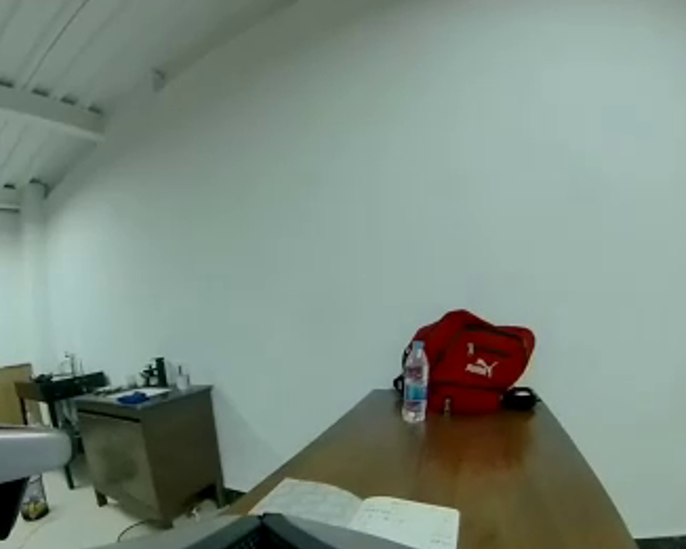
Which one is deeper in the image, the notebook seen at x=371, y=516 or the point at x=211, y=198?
point at x=211, y=198
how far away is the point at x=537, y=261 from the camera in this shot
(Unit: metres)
1.07
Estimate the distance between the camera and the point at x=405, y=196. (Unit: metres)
1.24
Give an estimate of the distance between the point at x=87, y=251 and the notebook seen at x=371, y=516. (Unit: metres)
2.66
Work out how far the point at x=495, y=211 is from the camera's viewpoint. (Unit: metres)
1.13
